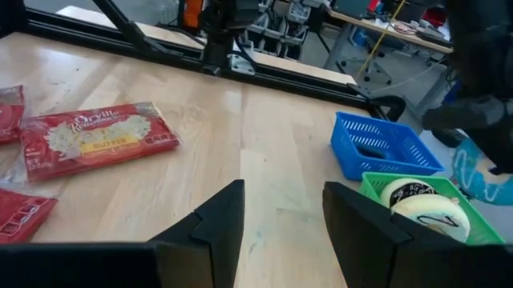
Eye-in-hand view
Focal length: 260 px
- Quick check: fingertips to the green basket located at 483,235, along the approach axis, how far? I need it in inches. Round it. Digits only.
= 6
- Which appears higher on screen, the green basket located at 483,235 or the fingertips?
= The fingertips
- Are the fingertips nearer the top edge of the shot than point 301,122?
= No
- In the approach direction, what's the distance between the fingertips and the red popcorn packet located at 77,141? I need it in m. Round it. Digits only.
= 0.18
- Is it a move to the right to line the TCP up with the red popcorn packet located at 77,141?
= No
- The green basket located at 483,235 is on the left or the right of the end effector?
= right
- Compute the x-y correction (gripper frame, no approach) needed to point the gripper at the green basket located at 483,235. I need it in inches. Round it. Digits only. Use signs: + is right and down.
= (11, 6)
